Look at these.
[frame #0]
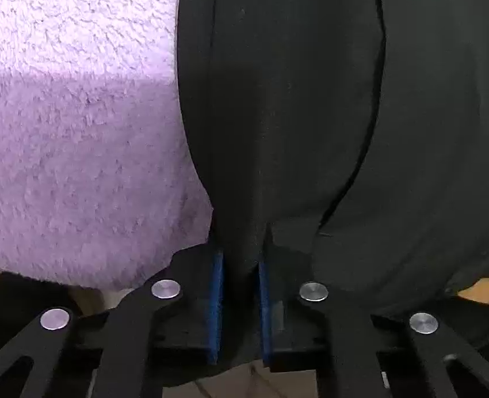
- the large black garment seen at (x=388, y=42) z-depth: 12.7 centimetres
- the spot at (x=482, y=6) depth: 15.4 centimetres
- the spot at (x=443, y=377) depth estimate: 5.5 centimetres
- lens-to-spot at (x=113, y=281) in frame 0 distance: 12.5 centimetres
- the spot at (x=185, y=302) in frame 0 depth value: 8.1 centimetres
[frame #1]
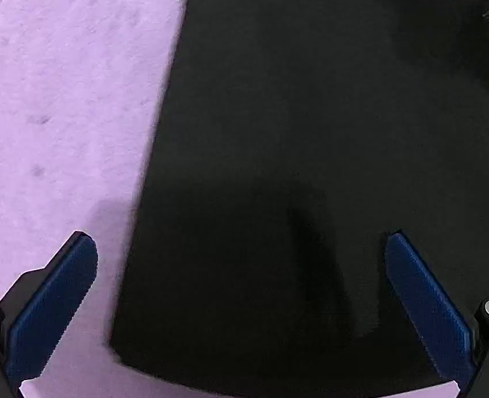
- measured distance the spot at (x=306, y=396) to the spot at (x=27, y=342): 13.1 centimetres
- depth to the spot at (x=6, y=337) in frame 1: 6.4 centimetres
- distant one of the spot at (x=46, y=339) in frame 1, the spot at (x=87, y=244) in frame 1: the spot at (x=87, y=244) in frame 1
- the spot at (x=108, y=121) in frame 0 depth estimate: 10.0 centimetres
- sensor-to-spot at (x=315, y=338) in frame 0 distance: 7.3 centimetres
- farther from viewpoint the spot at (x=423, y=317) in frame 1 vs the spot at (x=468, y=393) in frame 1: the spot at (x=423, y=317) in frame 1
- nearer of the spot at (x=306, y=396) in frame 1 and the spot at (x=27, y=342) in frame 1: the spot at (x=27, y=342) in frame 1
